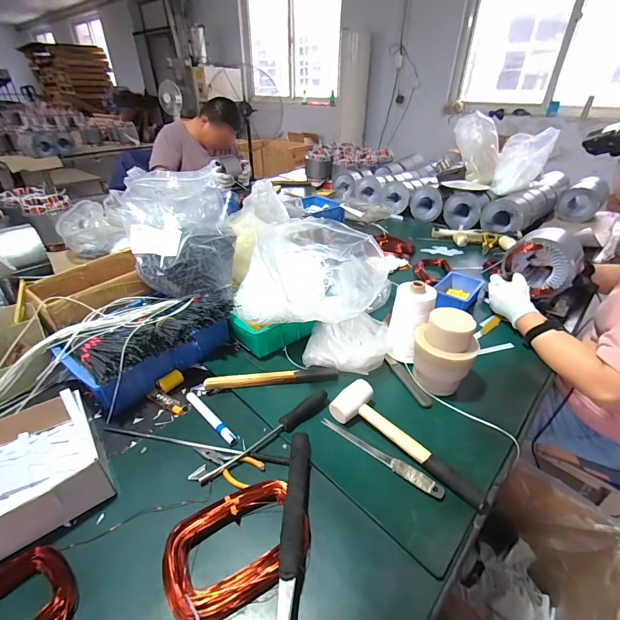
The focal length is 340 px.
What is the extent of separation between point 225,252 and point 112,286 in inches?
10.56

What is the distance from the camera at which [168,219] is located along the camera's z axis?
0.756m

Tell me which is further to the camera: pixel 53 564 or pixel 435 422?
pixel 435 422

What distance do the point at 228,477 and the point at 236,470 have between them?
0.014 meters

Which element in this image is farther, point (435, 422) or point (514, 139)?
point (514, 139)

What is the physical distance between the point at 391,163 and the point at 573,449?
1991 mm

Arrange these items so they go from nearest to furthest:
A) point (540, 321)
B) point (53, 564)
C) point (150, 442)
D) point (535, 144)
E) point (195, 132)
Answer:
point (53, 564), point (150, 442), point (540, 321), point (535, 144), point (195, 132)

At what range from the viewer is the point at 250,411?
0.623 meters

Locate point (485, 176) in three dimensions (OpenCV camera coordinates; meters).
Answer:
(0.886, -0.673, 1.716)

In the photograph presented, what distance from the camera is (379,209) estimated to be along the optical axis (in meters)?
1.678

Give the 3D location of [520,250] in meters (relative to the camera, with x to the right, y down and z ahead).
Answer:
(0.550, -0.156, 0.891)

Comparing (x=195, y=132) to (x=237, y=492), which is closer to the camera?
(x=237, y=492)

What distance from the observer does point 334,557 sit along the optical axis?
434 mm

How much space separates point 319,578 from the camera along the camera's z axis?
1.360 ft

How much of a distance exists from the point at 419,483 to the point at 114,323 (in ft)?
2.108

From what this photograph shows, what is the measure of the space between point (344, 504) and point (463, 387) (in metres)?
0.354

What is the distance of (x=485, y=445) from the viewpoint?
1.865 ft

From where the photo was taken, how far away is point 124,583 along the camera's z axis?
1.380 ft

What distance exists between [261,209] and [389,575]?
893 millimetres

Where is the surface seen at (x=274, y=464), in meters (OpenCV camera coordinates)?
(-0.056, 0.245, 0.539)

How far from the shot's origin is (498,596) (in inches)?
32.68

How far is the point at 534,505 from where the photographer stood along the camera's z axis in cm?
86.7

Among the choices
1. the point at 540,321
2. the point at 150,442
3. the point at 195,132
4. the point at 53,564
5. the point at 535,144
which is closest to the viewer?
the point at 53,564
